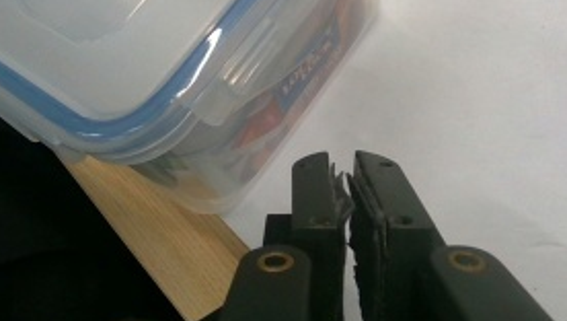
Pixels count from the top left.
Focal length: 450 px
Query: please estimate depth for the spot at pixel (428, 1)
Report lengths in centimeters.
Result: 17.9 centimeters
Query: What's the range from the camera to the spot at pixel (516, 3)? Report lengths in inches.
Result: 6.6 inches
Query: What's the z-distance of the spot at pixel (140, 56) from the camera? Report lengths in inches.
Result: 4.2 inches
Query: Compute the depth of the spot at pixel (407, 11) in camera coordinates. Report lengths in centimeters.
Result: 18.0 centimeters
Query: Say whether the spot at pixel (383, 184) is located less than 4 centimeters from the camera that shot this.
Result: No
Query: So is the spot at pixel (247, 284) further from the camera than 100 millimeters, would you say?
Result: No
